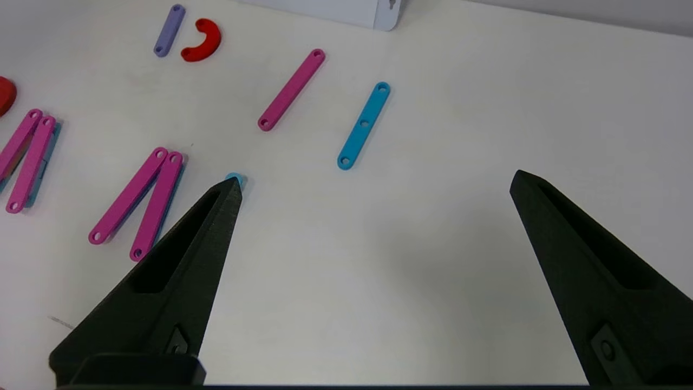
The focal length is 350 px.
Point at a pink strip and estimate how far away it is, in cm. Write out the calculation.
Location: (309, 66)
Edge pixels: (261, 129), (322, 50)
Size in the image = sqrt((322 - 261)^2 + (129 - 50)^2) = 100 px
True size ≈ 12.8 cm
Depth = focal length * true size / size in the image = 350 * 12.8 / 100 = 44.8 cm
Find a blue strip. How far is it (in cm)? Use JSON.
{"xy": [357, 138], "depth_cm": 39.3}
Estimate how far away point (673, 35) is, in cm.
40.0
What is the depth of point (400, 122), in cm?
40.3
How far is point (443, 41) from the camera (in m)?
0.433
